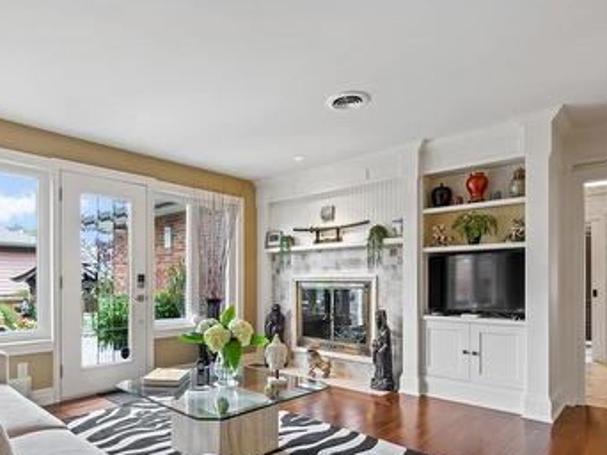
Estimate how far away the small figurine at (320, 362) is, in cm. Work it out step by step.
Edge pixels: (316, 346), (316, 378)
Actual span ≈ 34.9 cm
Span in the image = 378 − 346 = 32 px
Focal length ≈ 430 px
Depth = focal length × actual span / span in the image = 430 × 34.9 / 32 = 469.0 cm
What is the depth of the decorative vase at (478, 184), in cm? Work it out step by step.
Edge pixels: (477, 171), (477, 202)
Actual span ≈ 27.0 cm
Span in the image = 202 − 171 = 31 px
Depth = focal length × actual span / span in the image = 430 × 27.0 / 31 = 374.5 cm
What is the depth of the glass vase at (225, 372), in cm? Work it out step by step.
Edge pixels: (220, 352), (220, 387)
Actual span ≈ 21.7 cm
Span in the image = 387 − 352 = 35 px
Depth = focal length × actual span / span in the image = 430 × 21.7 / 35 = 266.6 cm
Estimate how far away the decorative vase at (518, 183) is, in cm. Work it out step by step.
Edge pixels: (518, 166), (517, 197)
Actual span ≈ 24.5 cm
Span in the image = √((518 − 517)² + (197 − 166)²) = 31 px
Depth = focal length × actual span / span in the image = 430 × 24.5 / 31 = 339.8 cm
